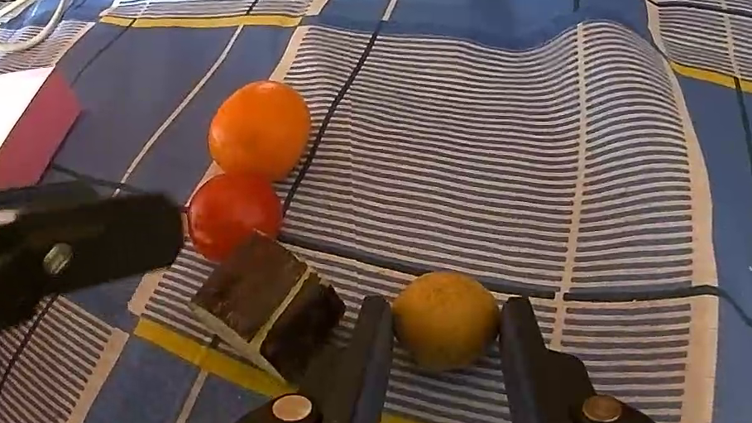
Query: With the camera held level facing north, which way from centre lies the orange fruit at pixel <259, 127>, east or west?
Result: west
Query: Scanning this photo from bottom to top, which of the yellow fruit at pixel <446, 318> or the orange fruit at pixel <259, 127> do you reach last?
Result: the orange fruit
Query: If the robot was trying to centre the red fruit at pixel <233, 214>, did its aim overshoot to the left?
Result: no
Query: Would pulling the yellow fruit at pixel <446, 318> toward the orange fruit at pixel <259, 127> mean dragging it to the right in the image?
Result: no
